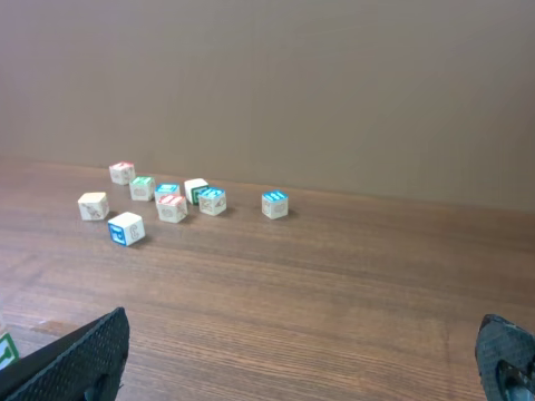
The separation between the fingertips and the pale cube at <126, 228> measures 16.7 inches.
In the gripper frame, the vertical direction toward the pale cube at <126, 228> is down.
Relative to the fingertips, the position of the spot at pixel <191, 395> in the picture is lower.
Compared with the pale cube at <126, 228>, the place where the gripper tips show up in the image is lower.
